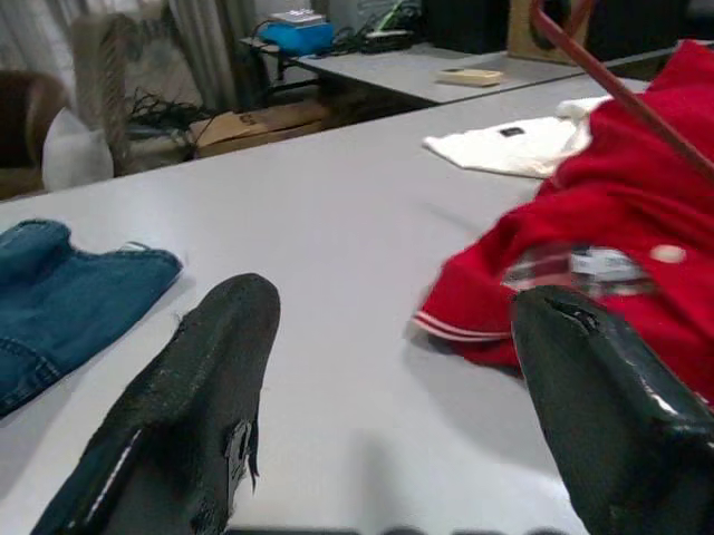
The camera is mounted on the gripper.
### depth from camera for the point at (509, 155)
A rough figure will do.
approx. 0.51 meters

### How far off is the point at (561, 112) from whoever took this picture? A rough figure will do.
approx. 0.60 meters

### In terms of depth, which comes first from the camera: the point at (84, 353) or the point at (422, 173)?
the point at (84, 353)

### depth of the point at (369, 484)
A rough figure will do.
approx. 0.20 meters

